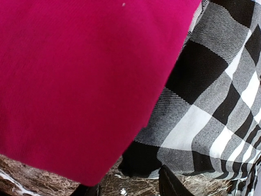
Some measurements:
left-right and up-down from the gripper axis to the checked cloth at [212, 102]	right by 6.8 cm; up by 4.3 cm
left-right and up-down from the gripper axis to the red cloth at [81, 81]	left by 1.5 cm; up by 7.6 cm
remaining stroke from the fingertips to the checked cloth at [212, 102]	3.0 cm
